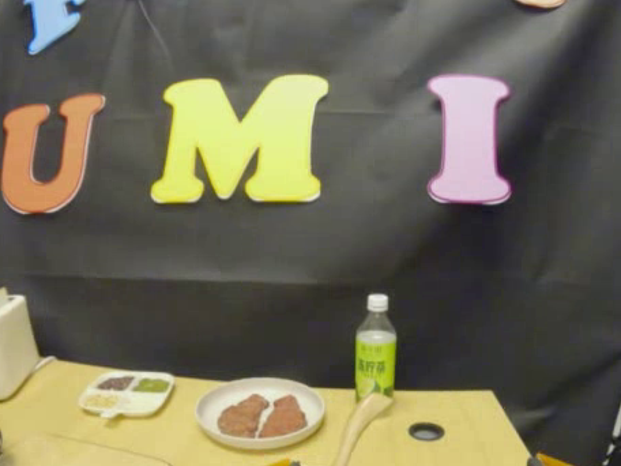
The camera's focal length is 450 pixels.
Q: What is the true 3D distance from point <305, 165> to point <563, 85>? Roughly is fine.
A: 564 mm
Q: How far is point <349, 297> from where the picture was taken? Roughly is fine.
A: 830 mm
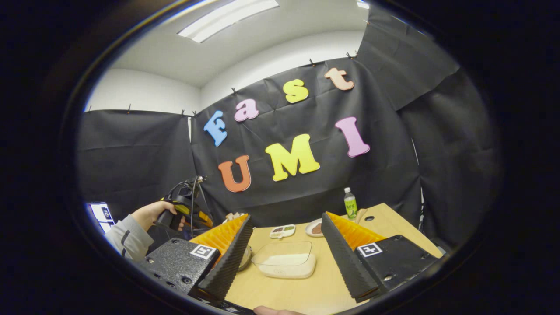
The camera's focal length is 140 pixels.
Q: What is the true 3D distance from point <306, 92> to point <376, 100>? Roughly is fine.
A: 551 mm
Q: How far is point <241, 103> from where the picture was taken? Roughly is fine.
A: 1132 mm
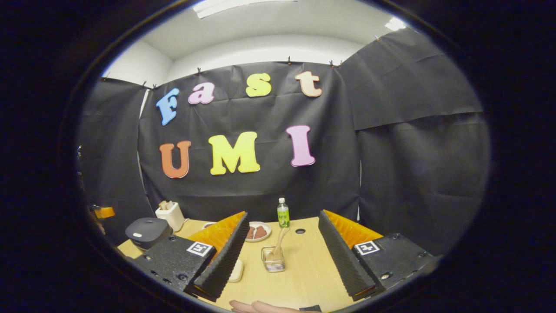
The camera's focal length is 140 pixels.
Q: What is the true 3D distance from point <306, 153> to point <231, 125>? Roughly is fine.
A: 541 mm
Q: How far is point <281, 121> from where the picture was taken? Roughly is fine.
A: 911 mm
